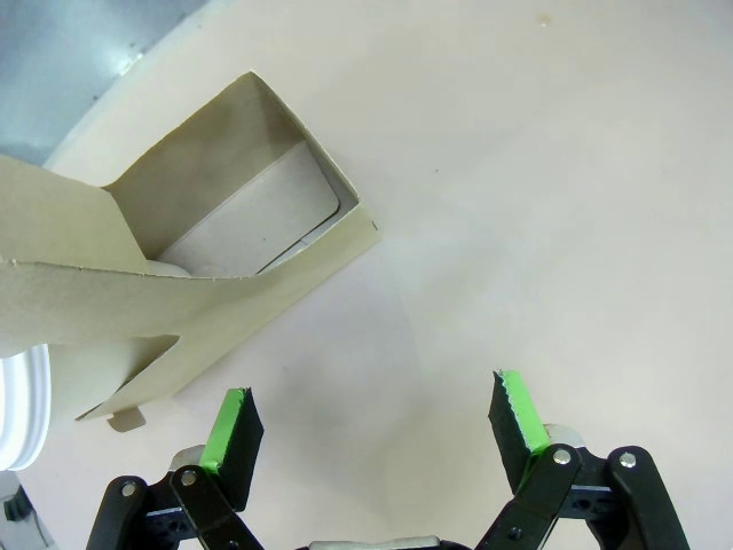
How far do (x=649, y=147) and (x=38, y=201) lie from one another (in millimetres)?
338

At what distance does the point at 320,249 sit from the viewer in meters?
0.197

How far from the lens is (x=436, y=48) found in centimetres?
25.3

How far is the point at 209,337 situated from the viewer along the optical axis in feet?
0.693

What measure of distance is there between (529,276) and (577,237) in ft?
0.132

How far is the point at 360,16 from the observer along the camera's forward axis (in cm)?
26.4

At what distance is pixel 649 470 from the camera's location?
3.22 inches

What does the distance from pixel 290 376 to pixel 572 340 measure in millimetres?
174

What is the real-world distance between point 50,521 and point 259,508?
10.26 inches

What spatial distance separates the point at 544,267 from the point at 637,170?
0.098 metres

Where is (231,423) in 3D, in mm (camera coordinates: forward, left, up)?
(123, 43, -46)

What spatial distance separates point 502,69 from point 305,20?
0.151 m

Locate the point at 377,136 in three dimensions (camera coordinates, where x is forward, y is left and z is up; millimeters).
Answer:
(254, -7, 92)

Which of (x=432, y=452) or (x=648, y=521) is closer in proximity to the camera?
(x=648, y=521)

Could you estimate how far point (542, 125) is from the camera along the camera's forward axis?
239 mm

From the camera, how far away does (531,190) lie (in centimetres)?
23.7

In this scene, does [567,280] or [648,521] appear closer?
[648,521]

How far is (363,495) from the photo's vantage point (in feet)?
0.782

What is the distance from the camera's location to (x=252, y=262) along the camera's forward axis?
259 mm

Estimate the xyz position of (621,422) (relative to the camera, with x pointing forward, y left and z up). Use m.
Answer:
(0.217, -0.161, -0.089)

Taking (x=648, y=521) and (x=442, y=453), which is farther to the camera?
(x=442, y=453)
